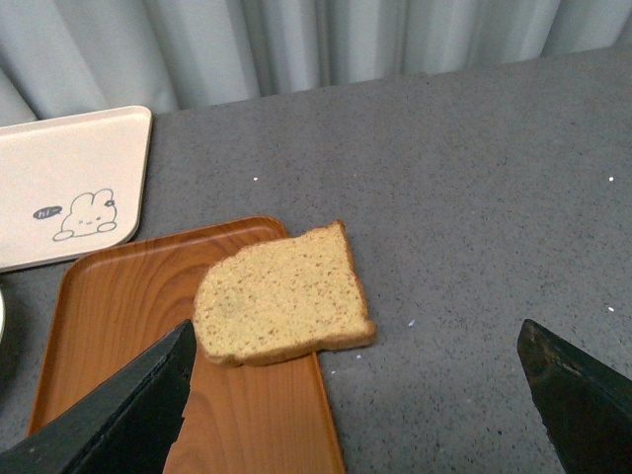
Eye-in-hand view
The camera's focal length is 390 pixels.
how much further forward from the jaw tips to the orange wood-grain tray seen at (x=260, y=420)
(in inches) Round it.

Roughly 4in.

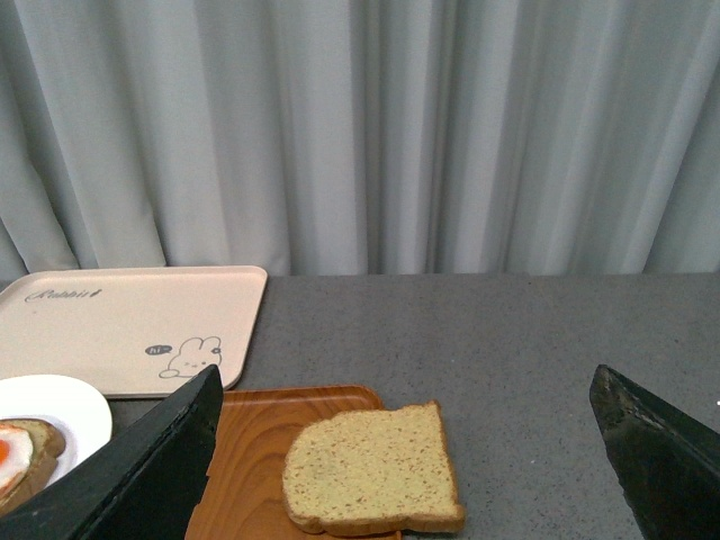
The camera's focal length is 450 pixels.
how much further forward from the jaw tips to the orange wood-grain tray seen at (x=261, y=422)
(in inches) Round it.

Roughly 10in.

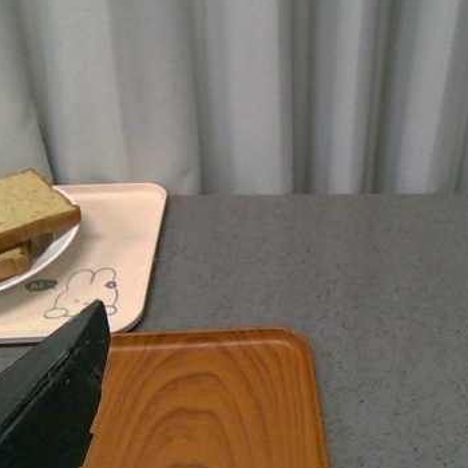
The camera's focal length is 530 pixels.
how much further forward from the jaw tips to the orange wood-grain tray seen at (x=209, y=419)
(in inches) Round it.

Roughly 7in.

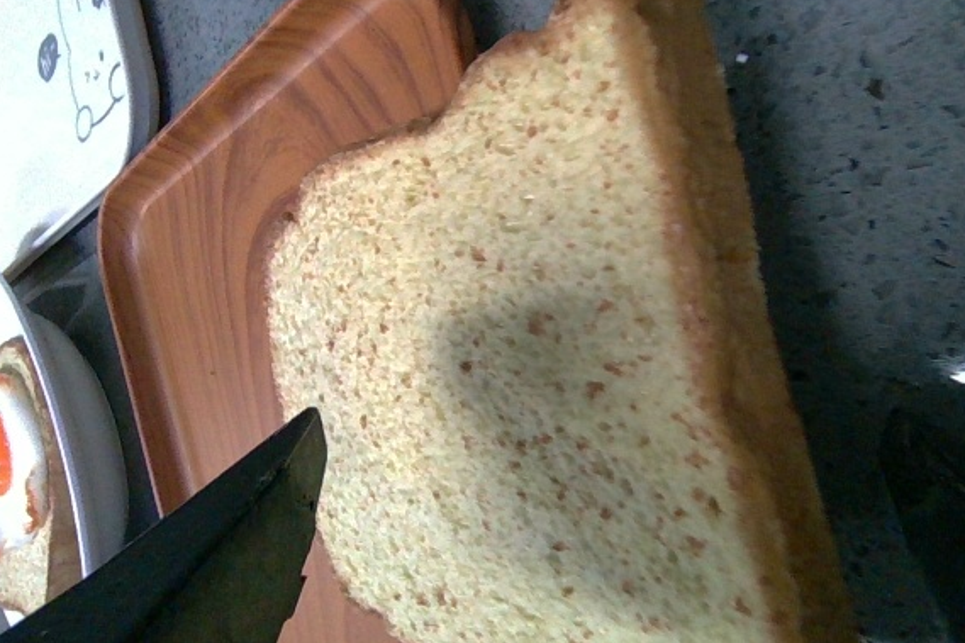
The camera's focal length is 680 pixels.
how much further forward from the jaw tips to the orange wood-grain tray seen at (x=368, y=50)
(in inches) Round it.

Roughly 4in.

